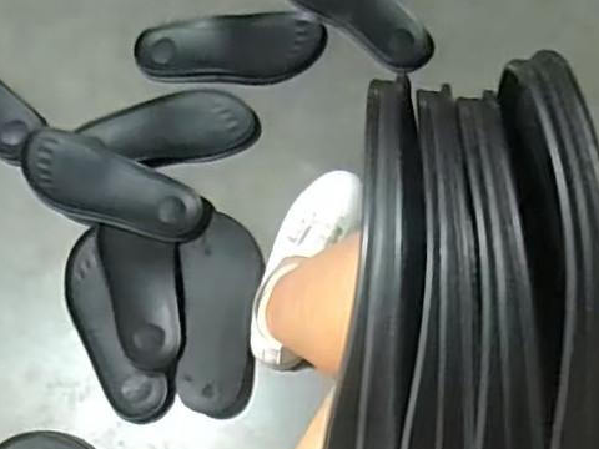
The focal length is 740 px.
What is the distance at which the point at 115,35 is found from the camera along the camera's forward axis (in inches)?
39.08

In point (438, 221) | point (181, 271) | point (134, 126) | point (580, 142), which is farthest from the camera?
point (134, 126)

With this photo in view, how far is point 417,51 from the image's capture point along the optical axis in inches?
37.44

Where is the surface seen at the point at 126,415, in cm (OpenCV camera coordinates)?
(-19.2, 21.5, 83.1)

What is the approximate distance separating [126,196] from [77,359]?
197 millimetres

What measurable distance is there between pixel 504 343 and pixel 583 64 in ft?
2.681

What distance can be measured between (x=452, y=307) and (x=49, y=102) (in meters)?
0.867

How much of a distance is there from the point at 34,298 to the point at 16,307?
0.88 inches

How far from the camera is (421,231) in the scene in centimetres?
22.4

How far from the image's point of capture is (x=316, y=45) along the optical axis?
95.0 cm

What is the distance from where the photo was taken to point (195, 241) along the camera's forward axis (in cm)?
87.1

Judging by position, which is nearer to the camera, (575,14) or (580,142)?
(580,142)

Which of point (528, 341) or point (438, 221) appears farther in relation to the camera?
point (438, 221)

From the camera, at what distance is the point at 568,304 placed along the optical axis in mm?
194

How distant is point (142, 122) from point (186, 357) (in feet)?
0.993

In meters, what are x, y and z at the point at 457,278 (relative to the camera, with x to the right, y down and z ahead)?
(0.047, 0.016, 0.220)

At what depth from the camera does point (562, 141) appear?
0.202 m

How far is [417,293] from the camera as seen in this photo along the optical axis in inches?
8.65

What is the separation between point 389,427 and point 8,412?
730 millimetres

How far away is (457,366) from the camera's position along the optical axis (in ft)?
0.707

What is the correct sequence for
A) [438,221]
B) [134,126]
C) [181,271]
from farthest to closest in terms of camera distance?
1. [134,126]
2. [181,271]
3. [438,221]

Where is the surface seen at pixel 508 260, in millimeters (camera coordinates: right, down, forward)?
(59, 10, 208)

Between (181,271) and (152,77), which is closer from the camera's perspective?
(181,271)
